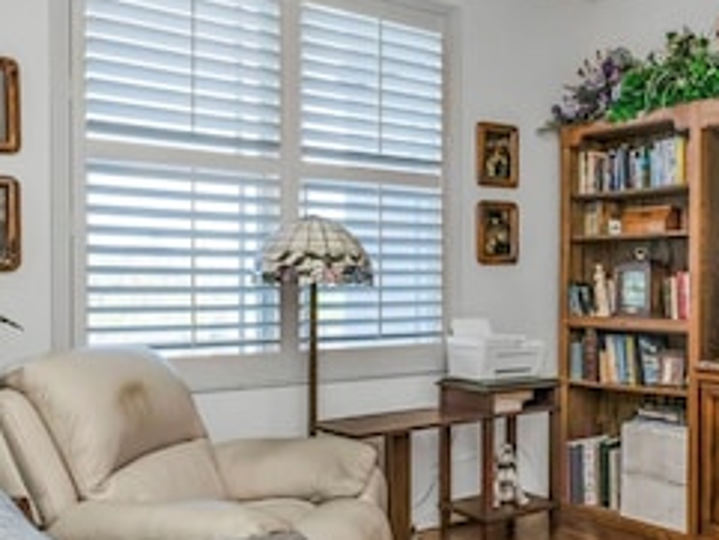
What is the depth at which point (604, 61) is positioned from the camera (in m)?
4.13

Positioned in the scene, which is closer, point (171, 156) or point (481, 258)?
point (171, 156)

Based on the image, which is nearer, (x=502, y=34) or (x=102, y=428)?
(x=102, y=428)

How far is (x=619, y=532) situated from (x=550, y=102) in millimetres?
2244

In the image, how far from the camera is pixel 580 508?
4077 millimetres

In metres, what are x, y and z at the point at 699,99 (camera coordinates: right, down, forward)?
(1.52, -0.76, 3.57)

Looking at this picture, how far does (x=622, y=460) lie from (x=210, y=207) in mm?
2204

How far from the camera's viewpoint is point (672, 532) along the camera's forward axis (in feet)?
11.8

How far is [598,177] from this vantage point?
422 cm

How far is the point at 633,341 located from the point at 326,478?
5.95ft

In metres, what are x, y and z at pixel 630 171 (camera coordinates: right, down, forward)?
(1.36, -0.49, 4.04)

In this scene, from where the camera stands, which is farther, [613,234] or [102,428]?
[613,234]

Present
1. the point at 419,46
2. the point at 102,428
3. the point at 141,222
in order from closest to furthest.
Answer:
the point at 102,428, the point at 141,222, the point at 419,46

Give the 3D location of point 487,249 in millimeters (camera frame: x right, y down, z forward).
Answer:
(669, -105, 4220)

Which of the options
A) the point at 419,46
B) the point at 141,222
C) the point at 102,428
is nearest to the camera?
the point at 102,428

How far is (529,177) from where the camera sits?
14.4 feet

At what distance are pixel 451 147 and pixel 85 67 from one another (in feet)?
5.44

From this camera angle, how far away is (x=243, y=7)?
3.65 metres

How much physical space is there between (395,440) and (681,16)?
252 centimetres

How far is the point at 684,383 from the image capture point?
3.67 metres

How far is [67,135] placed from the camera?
3288mm

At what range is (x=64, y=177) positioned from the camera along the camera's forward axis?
10.7 ft

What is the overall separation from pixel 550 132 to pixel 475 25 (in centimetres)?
68
